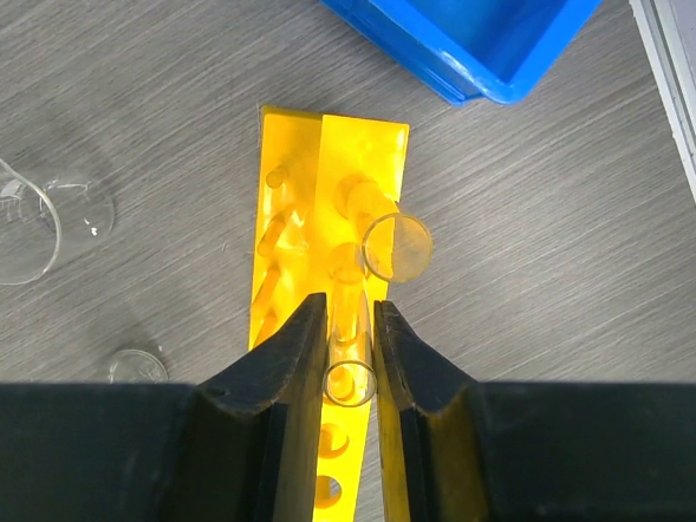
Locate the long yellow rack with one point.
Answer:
(294, 209)

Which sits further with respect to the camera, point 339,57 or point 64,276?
point 64,276

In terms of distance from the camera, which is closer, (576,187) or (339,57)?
(339,57)

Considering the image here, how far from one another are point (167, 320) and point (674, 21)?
402 mm

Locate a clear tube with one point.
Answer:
(352, 341)

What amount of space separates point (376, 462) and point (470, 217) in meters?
0.198

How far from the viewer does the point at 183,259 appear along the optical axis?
1.003 ft

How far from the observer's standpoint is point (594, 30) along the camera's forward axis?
27.9cm

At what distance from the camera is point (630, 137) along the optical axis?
0.296 metres

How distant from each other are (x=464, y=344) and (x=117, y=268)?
242 mm

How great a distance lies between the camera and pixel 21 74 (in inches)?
10.79

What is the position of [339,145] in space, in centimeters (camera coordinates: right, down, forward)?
(-0.3, -4.4, 17.8)

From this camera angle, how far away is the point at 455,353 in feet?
1.084

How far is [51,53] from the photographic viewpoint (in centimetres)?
27.2

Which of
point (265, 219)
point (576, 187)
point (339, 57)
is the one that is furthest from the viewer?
point (576, 187)

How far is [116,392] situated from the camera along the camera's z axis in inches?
1.35

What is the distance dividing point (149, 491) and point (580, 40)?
1.090 feet

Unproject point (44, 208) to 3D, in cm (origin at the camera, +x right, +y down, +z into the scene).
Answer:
(-19.1, -3.3, 29.2)

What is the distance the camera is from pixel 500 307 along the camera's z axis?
1.058 feet
